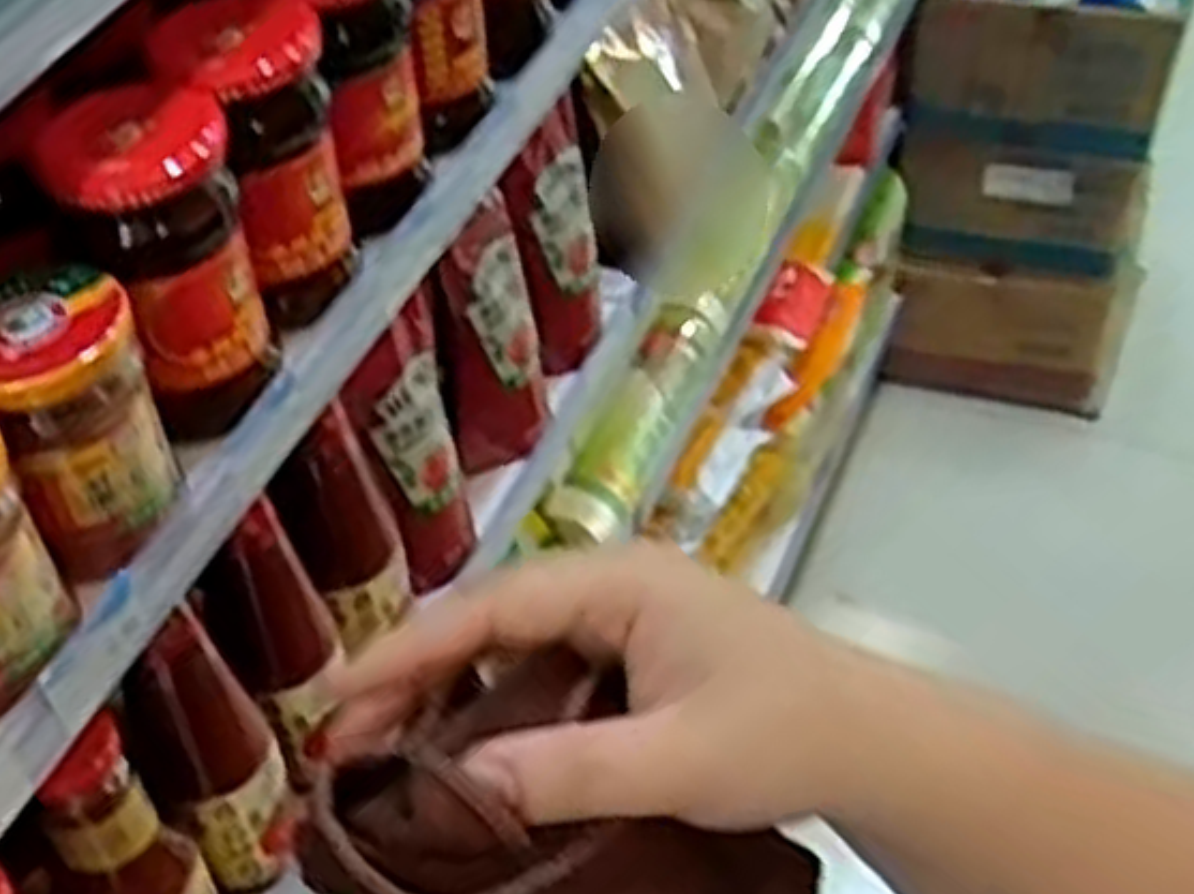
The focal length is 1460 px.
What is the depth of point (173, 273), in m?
0.496
